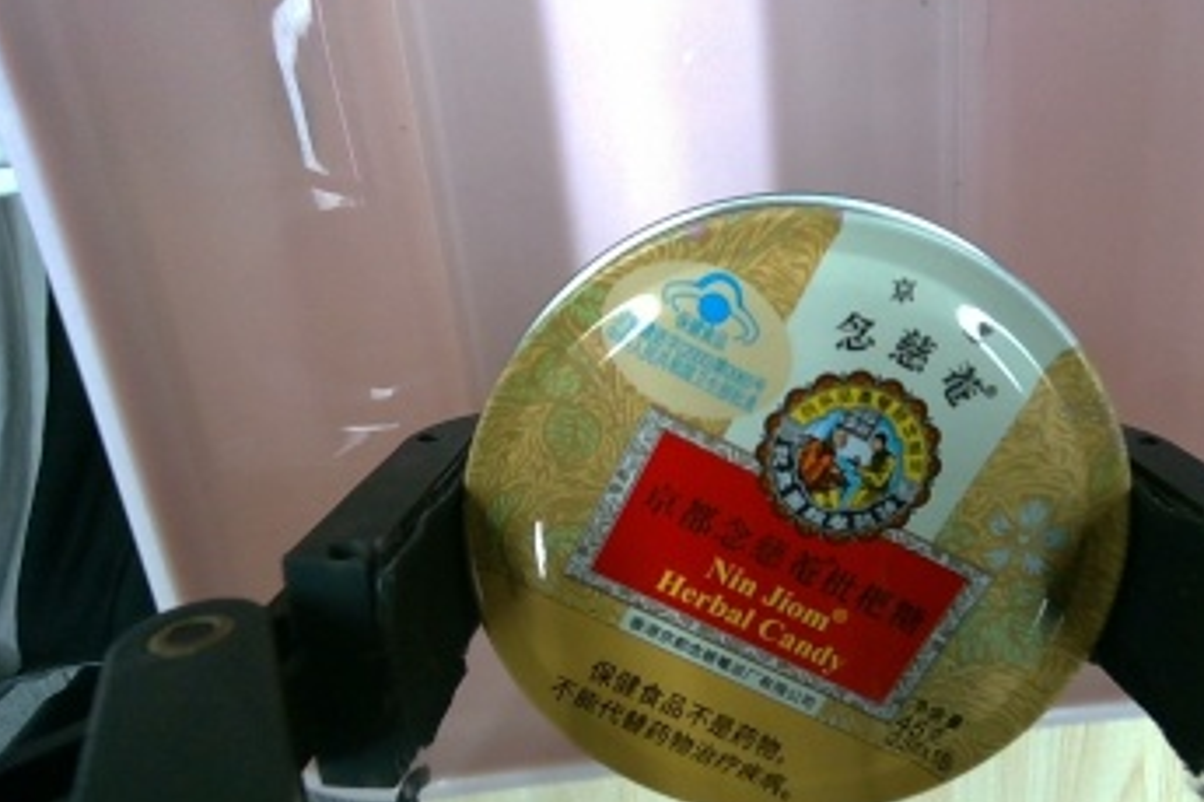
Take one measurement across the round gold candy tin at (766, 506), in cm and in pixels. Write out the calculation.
Actual span ≈ 6.3 cm
Opposite edges: (467, 506), (1125, 506)
Span in pixels = 1125 − 467 = 658 px
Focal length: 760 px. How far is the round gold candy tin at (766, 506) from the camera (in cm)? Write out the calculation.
Distance from the camera = focal length × actual span ÷ span in pixels = 760 × 6.3 ÷ 658 = 7.3 cm
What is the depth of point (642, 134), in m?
0.202
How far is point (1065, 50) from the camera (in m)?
0.200
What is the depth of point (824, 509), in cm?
7.2
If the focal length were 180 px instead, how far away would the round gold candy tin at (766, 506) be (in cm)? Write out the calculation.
Distance from the camera = focal length × actual span ÷ span in pixels = 180 × 6.3 ÷ 658 = 1.7 cm
